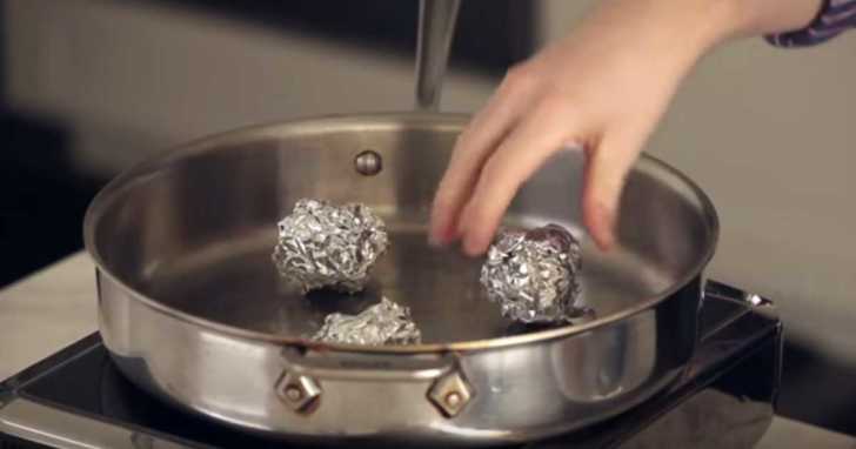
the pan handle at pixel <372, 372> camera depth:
1.049 metres.
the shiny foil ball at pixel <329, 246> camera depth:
1.243 metres.
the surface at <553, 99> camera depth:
1.093 metres.
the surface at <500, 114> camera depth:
1.115 metres.
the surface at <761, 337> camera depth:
1.186 metres.
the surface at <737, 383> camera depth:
1.177 metres.
